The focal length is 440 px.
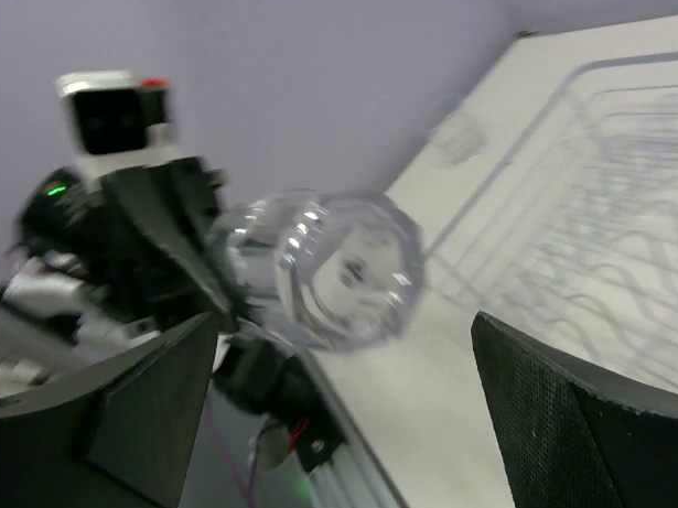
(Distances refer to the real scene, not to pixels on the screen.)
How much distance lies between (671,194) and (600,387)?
46.3 cm

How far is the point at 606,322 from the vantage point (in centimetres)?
39.9

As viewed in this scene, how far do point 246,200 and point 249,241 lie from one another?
623mm

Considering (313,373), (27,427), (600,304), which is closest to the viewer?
(27,427)

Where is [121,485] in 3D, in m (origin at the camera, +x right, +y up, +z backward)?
(-0.044, -0.047, -0.086)

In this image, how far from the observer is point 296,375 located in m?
0.606

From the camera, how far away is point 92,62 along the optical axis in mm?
632

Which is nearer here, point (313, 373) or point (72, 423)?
point (72, 423)

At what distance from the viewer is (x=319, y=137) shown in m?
0.801

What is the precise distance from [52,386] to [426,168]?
76.3 centimetres

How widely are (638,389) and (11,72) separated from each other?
0.777 meters

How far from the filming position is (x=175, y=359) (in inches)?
4.44

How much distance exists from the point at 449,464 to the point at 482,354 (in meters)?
0.345

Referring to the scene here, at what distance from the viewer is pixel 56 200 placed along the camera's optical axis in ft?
0.966

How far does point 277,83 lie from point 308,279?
662 millimetres

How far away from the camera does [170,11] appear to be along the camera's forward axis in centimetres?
65.1

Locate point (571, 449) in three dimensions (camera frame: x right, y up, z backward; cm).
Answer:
(4.4, -3.7, -8.0)

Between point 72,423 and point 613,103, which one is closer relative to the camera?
point 72,423

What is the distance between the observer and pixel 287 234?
0.543 feet

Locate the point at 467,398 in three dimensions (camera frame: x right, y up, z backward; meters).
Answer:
(0.136, -0.153, -0.453)

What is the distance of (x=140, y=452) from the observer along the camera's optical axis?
94mm

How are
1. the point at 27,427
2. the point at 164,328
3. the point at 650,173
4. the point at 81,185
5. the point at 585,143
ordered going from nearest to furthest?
the point at 27,427, the point at 164,328, the point at 81,185, the point at 650,173, the point at 585,143

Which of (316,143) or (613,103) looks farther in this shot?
(316,143)
